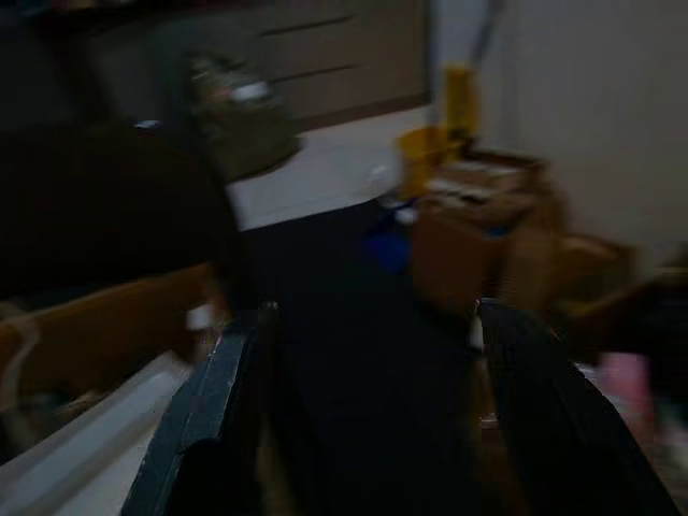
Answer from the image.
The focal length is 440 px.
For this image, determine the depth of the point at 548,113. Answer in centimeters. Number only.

96.3

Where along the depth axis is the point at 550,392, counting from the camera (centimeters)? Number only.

7.4

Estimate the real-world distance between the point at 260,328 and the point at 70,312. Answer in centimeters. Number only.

42.6

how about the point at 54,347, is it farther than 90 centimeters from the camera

no

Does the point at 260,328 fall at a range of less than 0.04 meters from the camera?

no

